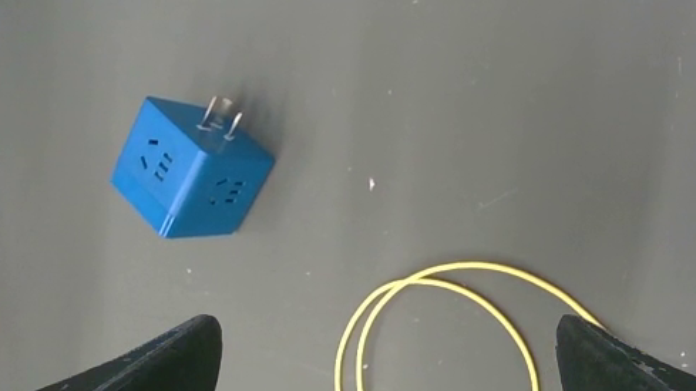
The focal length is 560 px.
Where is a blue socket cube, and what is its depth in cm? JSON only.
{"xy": [191, 171], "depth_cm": 30.0}
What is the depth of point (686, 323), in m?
0.254
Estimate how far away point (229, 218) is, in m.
0.347
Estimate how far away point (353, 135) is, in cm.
32.2
